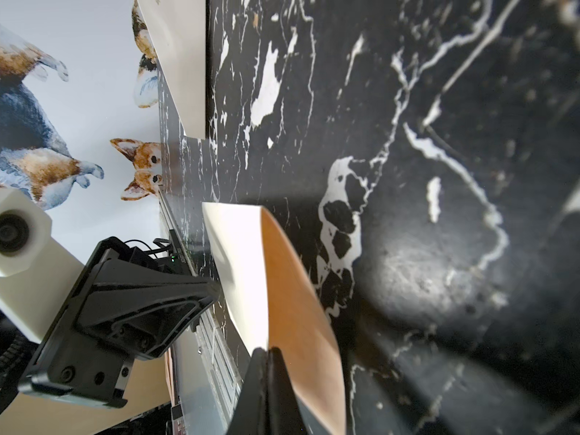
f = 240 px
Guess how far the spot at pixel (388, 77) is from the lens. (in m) 0.078 metres
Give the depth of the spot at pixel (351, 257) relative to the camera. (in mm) 97 millimetres
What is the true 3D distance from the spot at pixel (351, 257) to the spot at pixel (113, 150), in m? 0.655 metres
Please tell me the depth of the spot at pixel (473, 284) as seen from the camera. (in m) 0.065 metres
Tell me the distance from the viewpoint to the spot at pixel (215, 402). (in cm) 30.2 centimetres
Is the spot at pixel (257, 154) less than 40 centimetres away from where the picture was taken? Yes
